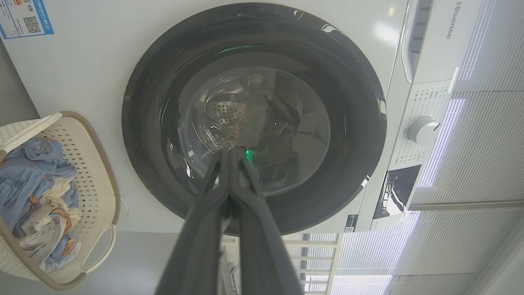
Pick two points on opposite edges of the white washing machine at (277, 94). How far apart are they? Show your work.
Physical size ≈ 77.0 cm
Edge pixels: (35, 106), (452, 86)
Apparent size = √((452 - 35)² + (106 - 86)²) = 417 px
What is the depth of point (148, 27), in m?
0.39
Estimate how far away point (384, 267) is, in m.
1.93
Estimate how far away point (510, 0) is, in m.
1.01
